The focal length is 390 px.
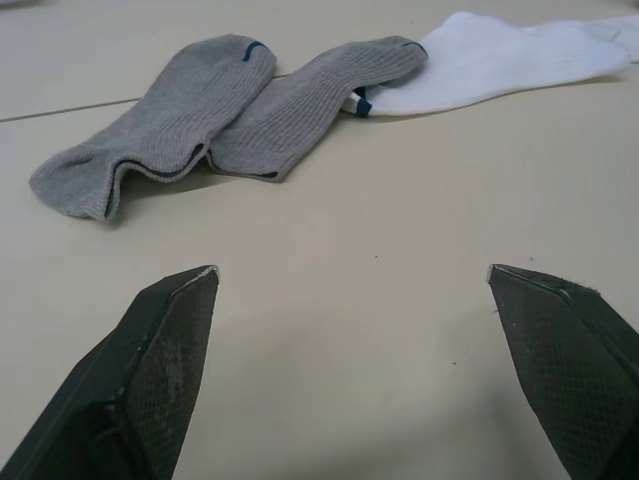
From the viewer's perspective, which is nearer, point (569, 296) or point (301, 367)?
point (569, 296)

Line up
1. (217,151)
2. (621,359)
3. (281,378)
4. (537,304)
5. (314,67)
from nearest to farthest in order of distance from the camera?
(621,359), (537,304), (281,378), (217,151), (314,67)

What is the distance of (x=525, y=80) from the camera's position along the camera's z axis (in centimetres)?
26.0

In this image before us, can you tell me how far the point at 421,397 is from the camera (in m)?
0.110

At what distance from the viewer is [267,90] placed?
260mm

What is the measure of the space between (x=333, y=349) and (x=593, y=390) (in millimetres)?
73

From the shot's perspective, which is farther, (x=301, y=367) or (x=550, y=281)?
(x=301, y=367)

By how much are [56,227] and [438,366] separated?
18.3 cm

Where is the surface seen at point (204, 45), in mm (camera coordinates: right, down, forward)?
(-89, -149, 301)

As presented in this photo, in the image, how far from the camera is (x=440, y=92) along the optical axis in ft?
0.837

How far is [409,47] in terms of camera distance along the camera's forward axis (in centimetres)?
25.6

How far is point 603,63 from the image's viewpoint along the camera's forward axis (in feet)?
0.852

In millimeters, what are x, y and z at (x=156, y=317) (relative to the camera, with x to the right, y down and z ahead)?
(-28, 14, 67)

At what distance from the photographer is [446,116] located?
9.23 inches

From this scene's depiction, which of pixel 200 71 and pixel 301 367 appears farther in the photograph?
pixel 200 71

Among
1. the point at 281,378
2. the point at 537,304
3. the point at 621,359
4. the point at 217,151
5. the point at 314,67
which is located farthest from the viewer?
the point at 314,67

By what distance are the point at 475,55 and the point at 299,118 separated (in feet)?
0.533

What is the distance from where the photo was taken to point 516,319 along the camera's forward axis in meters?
0.088

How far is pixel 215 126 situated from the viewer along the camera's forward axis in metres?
0.219

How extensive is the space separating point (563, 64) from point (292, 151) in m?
0.208

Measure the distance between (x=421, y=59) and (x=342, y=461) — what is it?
247 mm

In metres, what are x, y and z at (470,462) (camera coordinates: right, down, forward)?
(0.037, 0.054, 0.094)

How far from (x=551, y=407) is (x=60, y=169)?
23.3cm
